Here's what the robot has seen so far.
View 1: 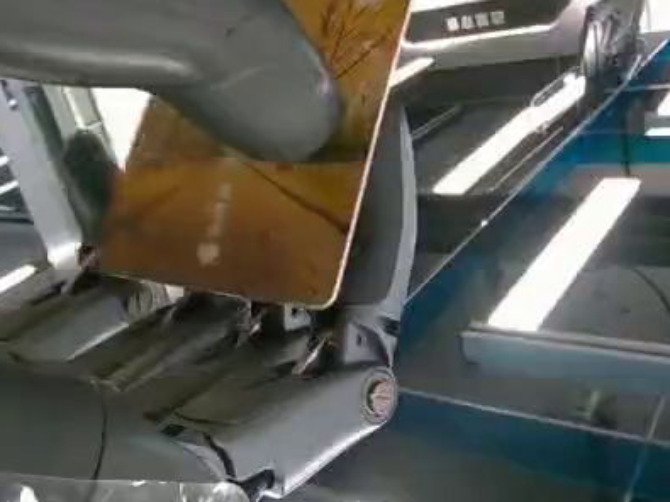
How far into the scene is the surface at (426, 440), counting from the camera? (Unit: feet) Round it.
8 ft.

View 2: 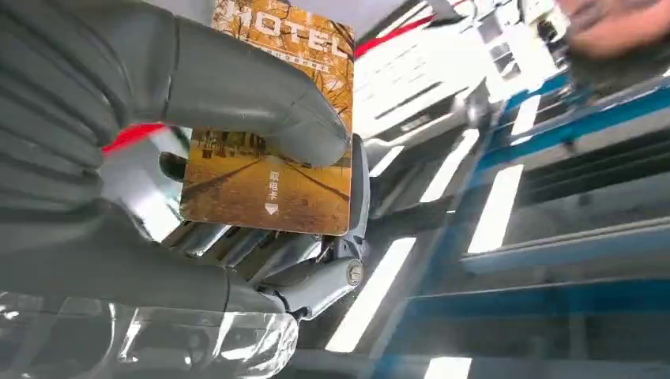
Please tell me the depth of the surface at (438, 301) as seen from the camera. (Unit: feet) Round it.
8 ft.

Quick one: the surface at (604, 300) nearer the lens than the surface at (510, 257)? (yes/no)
Yes.

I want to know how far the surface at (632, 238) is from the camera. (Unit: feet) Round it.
6 ft.

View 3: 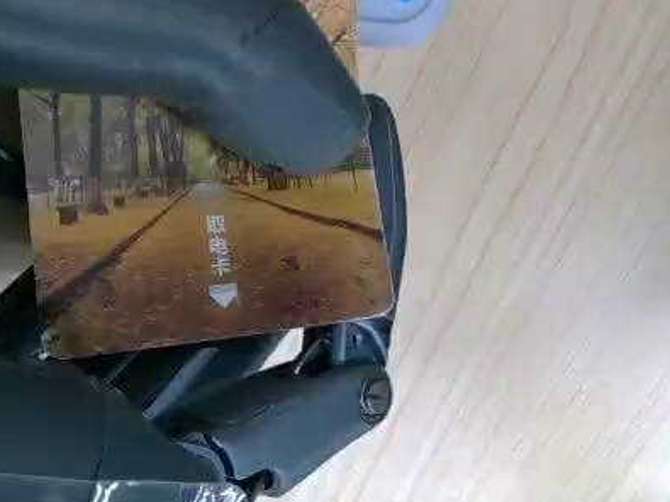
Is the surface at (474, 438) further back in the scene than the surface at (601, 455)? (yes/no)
No.

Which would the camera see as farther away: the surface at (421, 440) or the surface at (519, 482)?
The surface at (519, 482).

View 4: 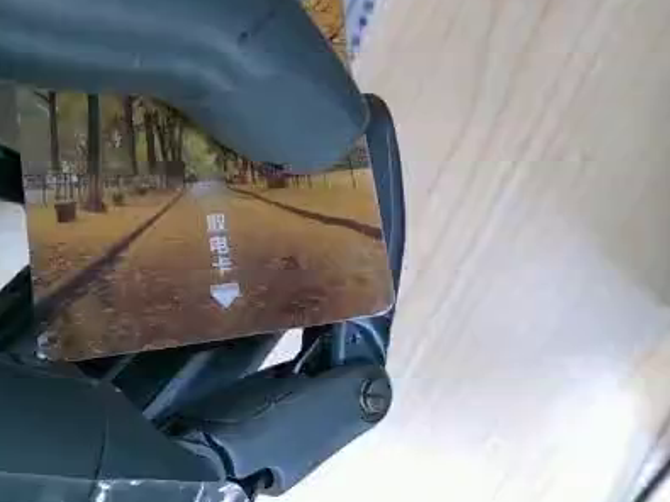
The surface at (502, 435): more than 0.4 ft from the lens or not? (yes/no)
Yes.

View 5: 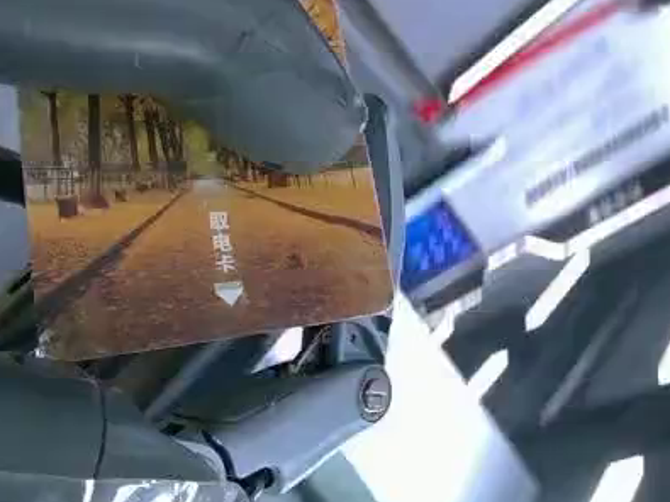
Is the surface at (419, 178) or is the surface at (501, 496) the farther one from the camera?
The surface at (501, 496).

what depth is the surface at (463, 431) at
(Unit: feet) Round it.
12 ft.

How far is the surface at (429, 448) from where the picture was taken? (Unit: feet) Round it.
12 ft.

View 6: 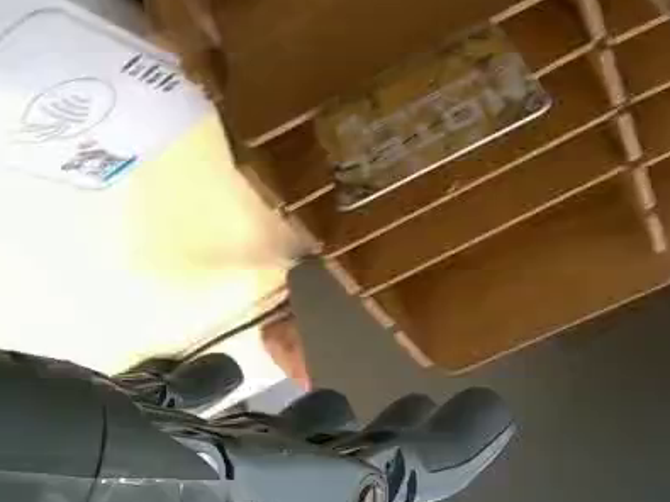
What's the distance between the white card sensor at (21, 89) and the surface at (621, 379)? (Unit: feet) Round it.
1 ft.

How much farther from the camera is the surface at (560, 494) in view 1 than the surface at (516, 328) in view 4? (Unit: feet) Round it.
7 ft.

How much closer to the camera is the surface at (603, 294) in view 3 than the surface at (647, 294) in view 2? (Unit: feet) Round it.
5 ft.

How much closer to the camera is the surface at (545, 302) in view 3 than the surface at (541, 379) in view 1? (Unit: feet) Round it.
8 ft.

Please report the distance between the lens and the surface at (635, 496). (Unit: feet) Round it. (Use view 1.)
7 ft.

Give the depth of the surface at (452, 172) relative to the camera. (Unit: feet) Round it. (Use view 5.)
5 ft.

